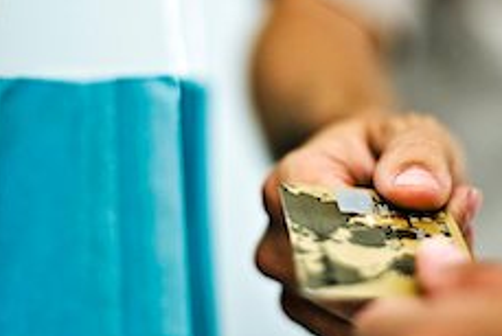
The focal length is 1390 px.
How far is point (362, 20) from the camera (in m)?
0.93
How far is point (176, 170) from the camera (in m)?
0.69
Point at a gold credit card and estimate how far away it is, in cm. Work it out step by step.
Location: (358, 242)
Edges: (288, 231), (468, 251)
Size in the image = √((468 - 288)² + (251 - 231)²) = 181 px
Real size ≈ 8.0 cm
Distance from the camera = focal length · real size / size in the image = 1390 · 8.0 / 181 = 61.4 cm
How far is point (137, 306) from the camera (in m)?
0.69
